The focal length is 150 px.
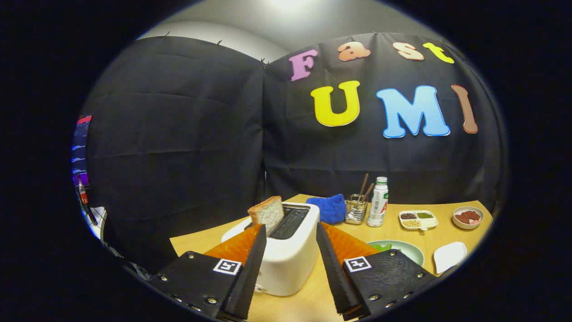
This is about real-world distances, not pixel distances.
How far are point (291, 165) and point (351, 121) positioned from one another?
523 millimetres

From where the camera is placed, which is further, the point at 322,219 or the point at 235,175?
the point at 235,175

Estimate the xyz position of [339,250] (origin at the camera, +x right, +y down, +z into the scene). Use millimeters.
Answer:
(36, 71, 81)

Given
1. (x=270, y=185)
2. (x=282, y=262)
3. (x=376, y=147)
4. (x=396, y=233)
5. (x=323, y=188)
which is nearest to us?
(x=282, y=262)

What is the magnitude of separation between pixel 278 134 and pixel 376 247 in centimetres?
100.9

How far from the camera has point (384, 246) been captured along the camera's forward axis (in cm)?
28.0

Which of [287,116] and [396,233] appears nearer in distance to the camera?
[396,233]

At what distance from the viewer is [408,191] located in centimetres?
53.4

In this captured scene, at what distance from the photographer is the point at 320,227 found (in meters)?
0.123

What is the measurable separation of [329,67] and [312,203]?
3.249ft

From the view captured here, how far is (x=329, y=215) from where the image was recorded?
0.504 m

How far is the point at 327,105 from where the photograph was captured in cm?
84.1

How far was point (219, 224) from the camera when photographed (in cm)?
89.4

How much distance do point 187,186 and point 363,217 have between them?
91.8 centimetres

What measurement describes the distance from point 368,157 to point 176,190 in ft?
3.546

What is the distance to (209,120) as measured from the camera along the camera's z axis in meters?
0.845

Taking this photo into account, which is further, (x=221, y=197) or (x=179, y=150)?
(x=221, y=197)

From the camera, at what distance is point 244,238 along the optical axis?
0.345 feet

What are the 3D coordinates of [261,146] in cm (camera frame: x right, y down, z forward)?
(-20.3, -13.5, 122.5)

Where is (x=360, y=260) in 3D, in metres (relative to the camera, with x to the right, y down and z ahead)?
(0.041, 0.064, 0.057)

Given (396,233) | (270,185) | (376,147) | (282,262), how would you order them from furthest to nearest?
(270,185) → (376,147) → (396,233) → (282,262)

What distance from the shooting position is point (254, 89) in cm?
113.6

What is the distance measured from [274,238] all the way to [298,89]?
1.082 metres
